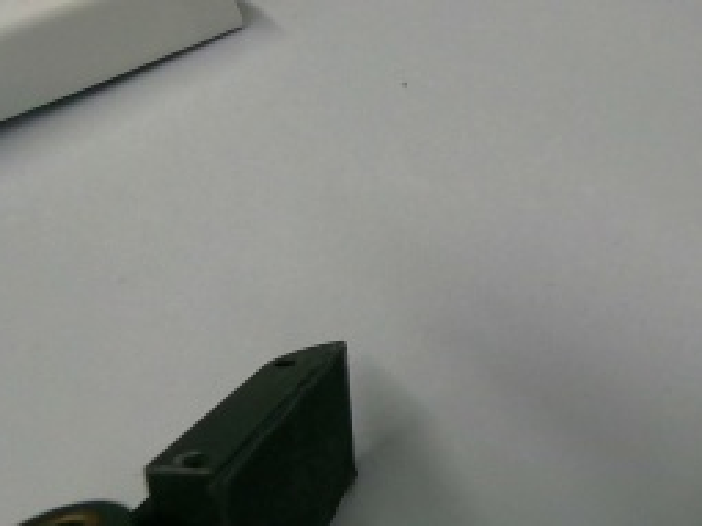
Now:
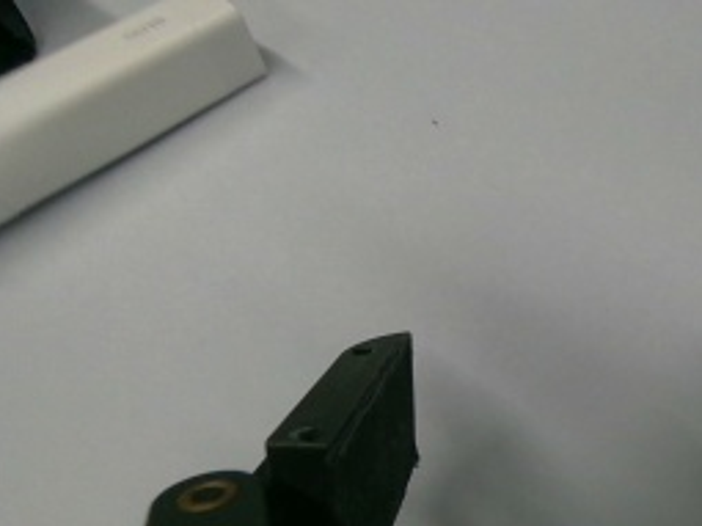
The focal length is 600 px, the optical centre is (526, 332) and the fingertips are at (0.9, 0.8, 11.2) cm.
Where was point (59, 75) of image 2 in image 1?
out of view
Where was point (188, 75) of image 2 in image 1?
[154, 15]
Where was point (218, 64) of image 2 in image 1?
[192, 11]
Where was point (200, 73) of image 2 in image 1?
[167, 15]
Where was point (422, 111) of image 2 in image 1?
[395, 73]
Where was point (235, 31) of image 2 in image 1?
out of view
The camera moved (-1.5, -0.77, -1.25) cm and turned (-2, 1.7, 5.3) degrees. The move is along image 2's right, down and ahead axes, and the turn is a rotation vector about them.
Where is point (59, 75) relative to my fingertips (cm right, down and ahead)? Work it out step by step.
Same point in image 1: out of view, so can't triangulate
Depth by eye ≈ 13.6 cm
Right of the camera = (x - centre x) × depth / focal length = (59 - 526) × 13.6 / 600 = -10.6 cm
Down from the camera = (y - centre y) × depth / focal length = (75 - 332) × 13.6 / 600 = -5.8 cm
From the fingertips = (right, down, depth) - fingertips = (-10.6, -5.8, 13.6) - (0.9, 0.8, 11.2) = (-11.5, -6.6, 2.4) cm
Is that point where the fingertips would close? no
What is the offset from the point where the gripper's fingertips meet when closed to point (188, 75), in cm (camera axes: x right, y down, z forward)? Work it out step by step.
Same point in image 1: (154, 15)
Lens distortion: small
With the camera's turn undone = (154, 15) rotated by (2, -1.7, -5.3) degrees = (92, 19)
Shift in x = 92 - 188 = -96 px
Pixels from centre = 92 - 526 = -434 px
Depth = (focal length × move right - pixels from centre × move ahead) / shift = (600 × (-1.5) - (-434) × (-1.25)) / (-96) = (-900 - 542.5) / (-96) = -1442.5 / (-96) = 15.0 cm
Right of the camera = (x - centre x) × depth / focal length = (188 - 526) × 15.0 / 600 = -8.4 cm
Down from the camera = (y - centre y) × depth / focal length = (75 - 332) × 15.0 / 600 = -6.4 cm
From the fingertips = (right, down, depth) - fingertips = (-8.4, -6.4, 15.0) - (0.9, 0.8, 11.2) = (-9.3, -7.2, 3.8) cm
Is that point where the fingertips would close? no
